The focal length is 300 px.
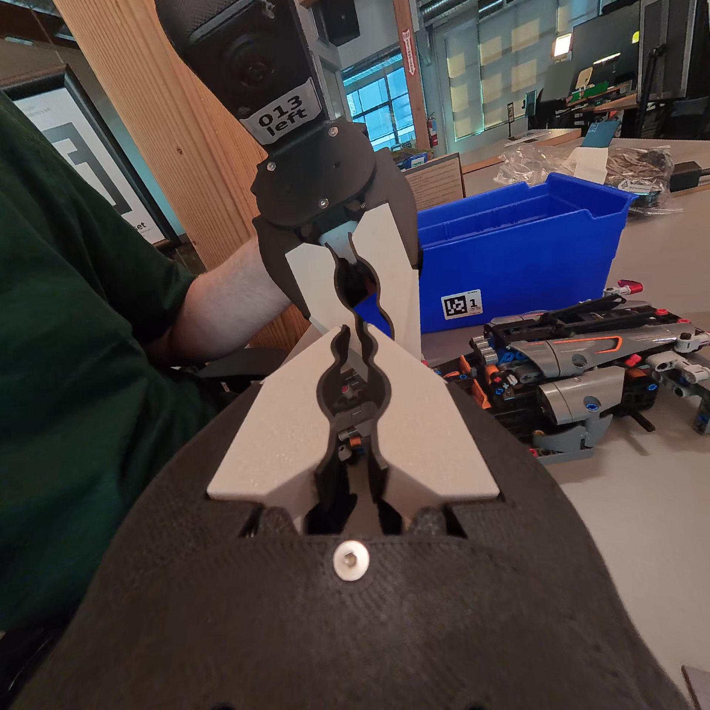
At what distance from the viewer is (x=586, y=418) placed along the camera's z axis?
0.552ft

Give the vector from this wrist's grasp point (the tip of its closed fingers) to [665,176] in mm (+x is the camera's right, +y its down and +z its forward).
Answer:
(434, -234, 264)

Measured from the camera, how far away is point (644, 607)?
127 mm

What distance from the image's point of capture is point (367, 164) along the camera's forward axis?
0.527ft

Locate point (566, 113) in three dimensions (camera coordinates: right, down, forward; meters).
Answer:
(2.969, -3.389, 4.184)

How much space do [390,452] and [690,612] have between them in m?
0.16

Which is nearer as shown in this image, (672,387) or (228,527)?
(228,527)

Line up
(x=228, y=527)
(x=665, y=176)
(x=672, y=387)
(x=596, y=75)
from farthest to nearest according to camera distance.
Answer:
1. (x=596, y=75)
2. (x=665, y=176)
3. (x=672, y=387)
4. (x=228, y=527)

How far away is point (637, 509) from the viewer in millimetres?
156

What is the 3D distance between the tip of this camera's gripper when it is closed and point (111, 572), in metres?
0.12

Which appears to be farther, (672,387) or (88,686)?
(672,387)

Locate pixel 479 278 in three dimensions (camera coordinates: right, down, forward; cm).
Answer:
(12.7, -7.8, 30.3)

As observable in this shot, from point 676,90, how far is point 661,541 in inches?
65.06

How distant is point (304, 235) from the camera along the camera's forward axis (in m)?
0.17

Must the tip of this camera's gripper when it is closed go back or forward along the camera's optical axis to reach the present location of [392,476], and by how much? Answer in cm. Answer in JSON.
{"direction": "back", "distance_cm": 8.3}

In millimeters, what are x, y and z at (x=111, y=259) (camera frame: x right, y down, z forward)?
(-229, -90, 281)

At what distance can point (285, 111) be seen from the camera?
15.0 cm

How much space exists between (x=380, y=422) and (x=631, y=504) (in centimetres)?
17.2

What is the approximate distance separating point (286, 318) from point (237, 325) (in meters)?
0.36

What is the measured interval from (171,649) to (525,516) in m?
0.06

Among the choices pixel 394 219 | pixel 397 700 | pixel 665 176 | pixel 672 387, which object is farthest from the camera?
pixel 665 176

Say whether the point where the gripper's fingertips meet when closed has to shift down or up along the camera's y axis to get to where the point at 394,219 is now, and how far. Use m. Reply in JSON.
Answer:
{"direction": "up", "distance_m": 0.057}

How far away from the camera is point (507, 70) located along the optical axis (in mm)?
4996

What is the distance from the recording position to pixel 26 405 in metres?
0.17

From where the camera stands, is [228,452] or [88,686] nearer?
[88,686]

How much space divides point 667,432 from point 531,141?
1.94 m

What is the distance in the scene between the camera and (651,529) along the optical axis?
0.484ft
